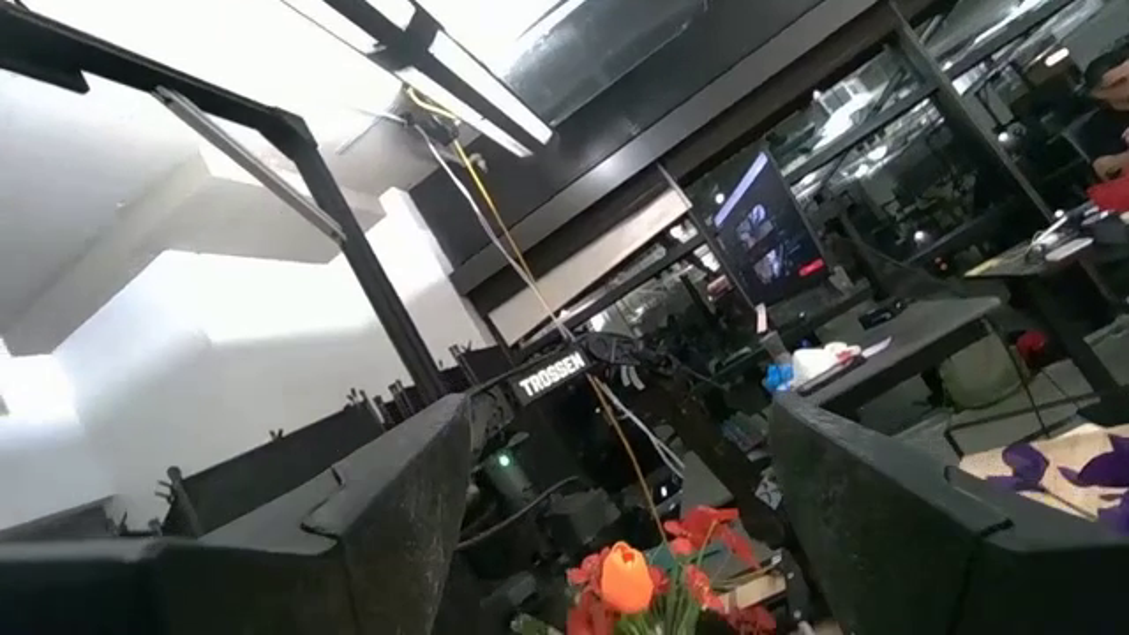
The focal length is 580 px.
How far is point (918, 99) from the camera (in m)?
3.474
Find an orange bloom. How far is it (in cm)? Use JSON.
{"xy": [625, 575], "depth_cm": 43.1}
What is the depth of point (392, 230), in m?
3.577
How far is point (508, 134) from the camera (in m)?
2.473
